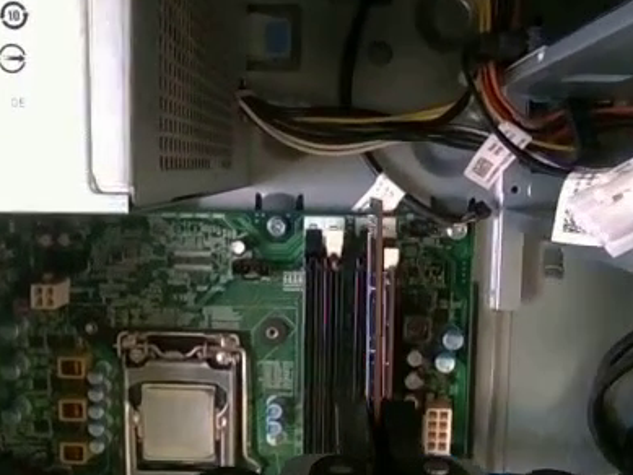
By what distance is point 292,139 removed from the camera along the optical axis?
0.247 m

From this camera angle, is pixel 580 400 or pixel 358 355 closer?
pixel 358 355

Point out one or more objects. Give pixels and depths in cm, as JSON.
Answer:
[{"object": "silver processor", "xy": [174, 420], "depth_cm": 26.5}, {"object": "ram", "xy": [376, 319], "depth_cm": 19.9}, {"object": "green board", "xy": [196, 277], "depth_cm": 26.3}]

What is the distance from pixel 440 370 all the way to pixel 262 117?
0.396ft

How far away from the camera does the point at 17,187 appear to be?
11.7 centimetres

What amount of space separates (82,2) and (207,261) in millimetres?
158

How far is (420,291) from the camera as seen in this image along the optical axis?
261 millimetres

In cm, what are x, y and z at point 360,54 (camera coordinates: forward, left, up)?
(26.1, -1.8, 7.5)

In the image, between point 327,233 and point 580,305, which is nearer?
point 327,233

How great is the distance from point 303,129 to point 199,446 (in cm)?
13.6

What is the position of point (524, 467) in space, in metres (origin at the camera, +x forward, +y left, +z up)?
(0.286, -0.093, -0.103)

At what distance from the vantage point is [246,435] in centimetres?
26.8

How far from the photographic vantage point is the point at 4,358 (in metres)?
0.270

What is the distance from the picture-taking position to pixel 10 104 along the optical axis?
11.5 cm

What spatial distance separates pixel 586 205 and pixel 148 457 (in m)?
0.204

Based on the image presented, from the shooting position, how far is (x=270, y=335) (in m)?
0.265

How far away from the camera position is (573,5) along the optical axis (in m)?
0.150

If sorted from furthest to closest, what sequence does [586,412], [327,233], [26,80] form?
[586,412] → [327,233] → [26,80]
